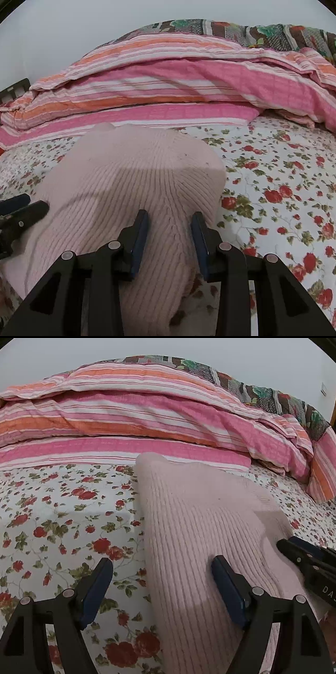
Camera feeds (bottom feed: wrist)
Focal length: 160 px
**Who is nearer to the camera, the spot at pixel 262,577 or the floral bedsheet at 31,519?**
The spot at pixel 262,577

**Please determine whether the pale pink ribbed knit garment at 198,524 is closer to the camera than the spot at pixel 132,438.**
Yes

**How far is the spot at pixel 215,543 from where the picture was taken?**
Around 129 millimeters

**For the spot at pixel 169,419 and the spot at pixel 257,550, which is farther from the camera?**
The spot at pixel 169,419

